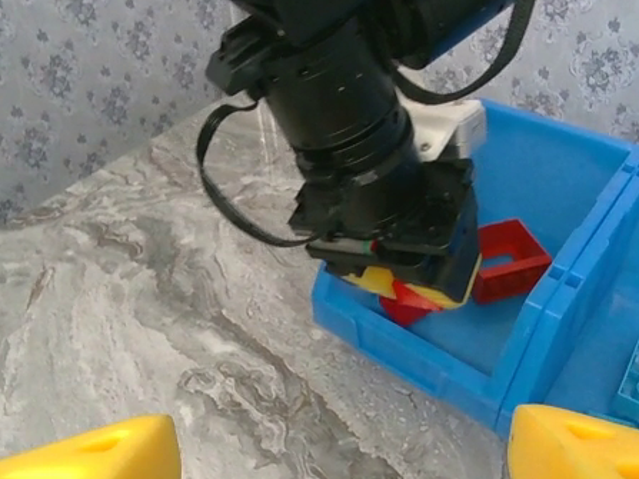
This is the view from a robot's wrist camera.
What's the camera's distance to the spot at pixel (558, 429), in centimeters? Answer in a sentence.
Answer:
In camera coordinates, the spot at pixel (558, 429) has a depth of 7.9 cm.
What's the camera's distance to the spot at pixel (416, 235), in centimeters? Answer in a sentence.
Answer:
In camera coordinates, the spot at pixel (416, 235) has a depth of 27.1 cm.
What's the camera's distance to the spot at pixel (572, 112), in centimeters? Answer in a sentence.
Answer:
In camera coordinates, the spot at pixel (572, 112) has a depth of 60.0 cm.
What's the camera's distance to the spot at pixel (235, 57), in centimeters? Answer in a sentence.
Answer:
In camera coordinates, the spot at pixel (235, 57) has a depth of 22.1 cm.
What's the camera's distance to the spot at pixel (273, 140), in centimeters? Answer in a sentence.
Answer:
In camera coordinates, the spot at pixel (273, 140) has a depth of 67.6 cm.
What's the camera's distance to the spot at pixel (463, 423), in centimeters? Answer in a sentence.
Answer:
In camera coordinates, the spot at pixel (463, 423) has a depth of 38.7 cm.
